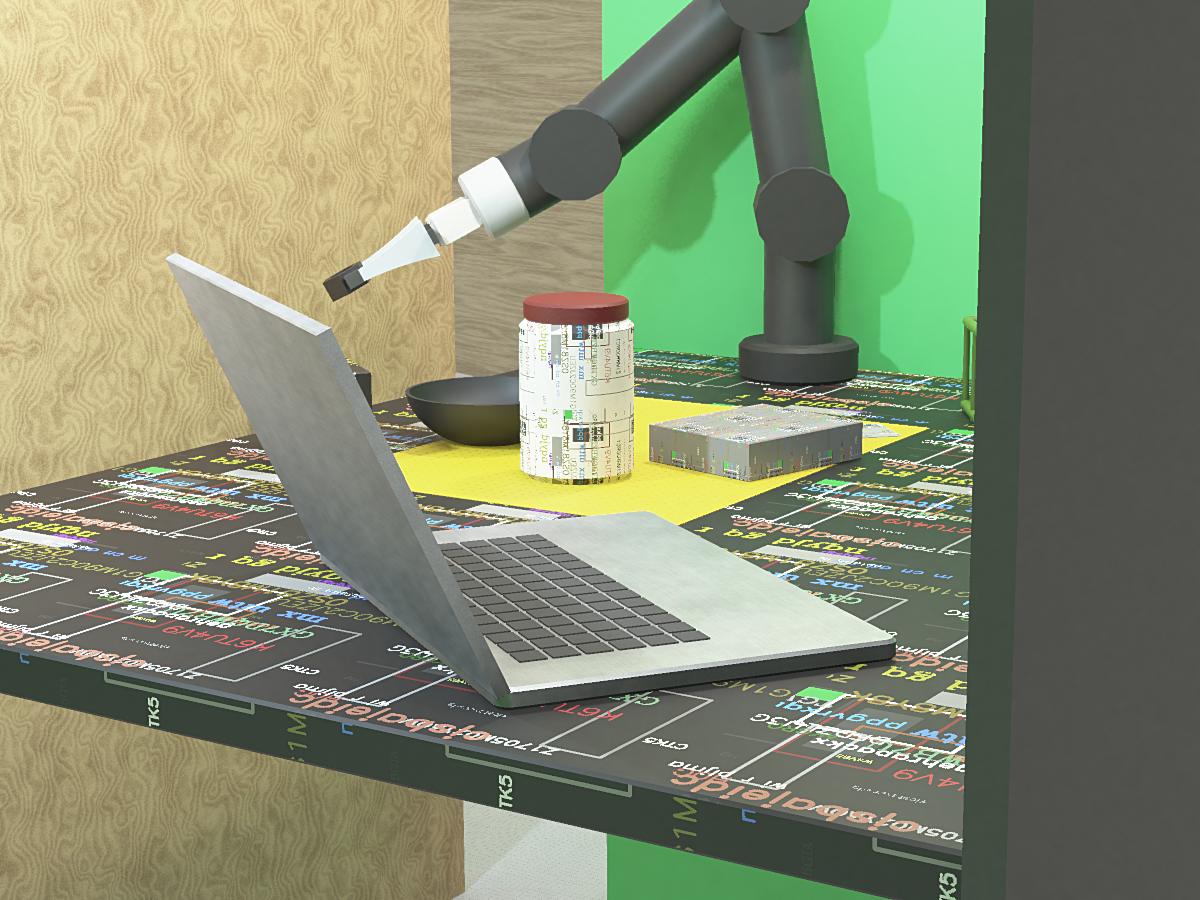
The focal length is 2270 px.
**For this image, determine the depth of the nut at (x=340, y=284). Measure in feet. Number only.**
7.0

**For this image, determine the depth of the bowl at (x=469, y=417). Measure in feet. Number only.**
5.9

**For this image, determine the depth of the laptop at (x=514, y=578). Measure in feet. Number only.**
4.5

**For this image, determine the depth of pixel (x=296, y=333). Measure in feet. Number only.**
3.7

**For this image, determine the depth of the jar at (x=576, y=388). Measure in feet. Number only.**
5.4

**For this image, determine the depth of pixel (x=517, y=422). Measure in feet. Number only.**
5.9

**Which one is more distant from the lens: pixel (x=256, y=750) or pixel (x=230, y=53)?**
pixel (x=230, y=53)

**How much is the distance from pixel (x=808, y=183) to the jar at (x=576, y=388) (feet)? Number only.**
1.6

